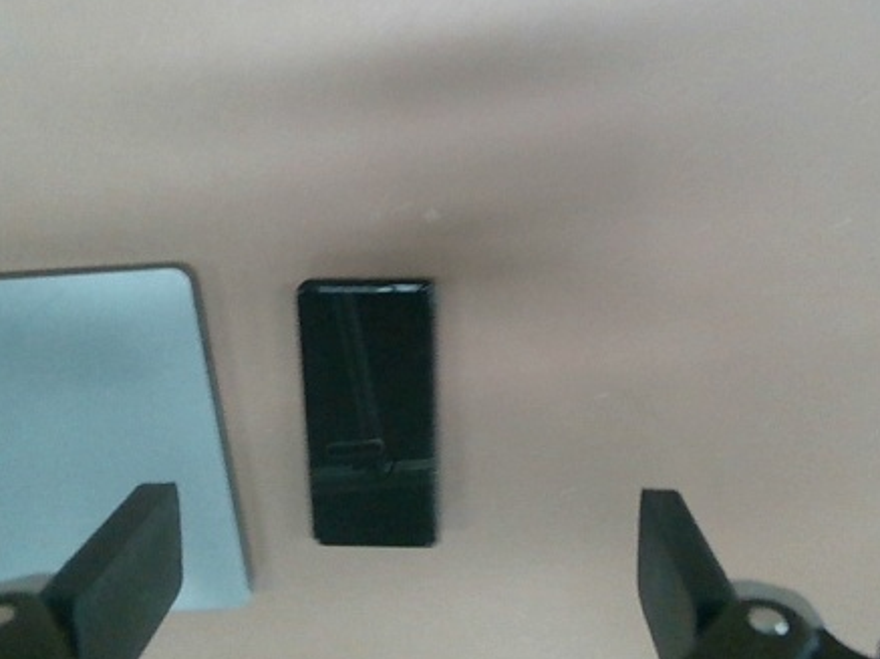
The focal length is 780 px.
[INFO] the phone measured width: 0.070 m
[INFO] the phone range from camera: 0.416 m
